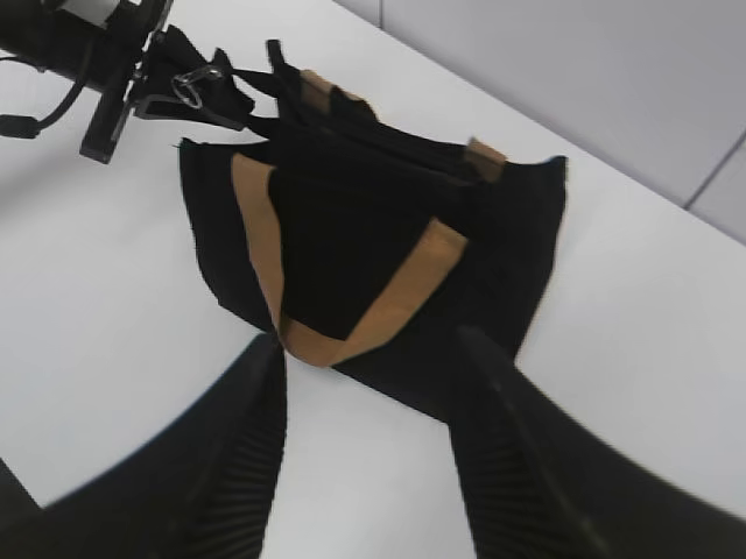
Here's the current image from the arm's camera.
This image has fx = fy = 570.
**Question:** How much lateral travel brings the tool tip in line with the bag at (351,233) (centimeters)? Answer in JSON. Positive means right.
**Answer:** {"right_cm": -0.7}

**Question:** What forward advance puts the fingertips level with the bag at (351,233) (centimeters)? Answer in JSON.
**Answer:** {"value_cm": 22.8}

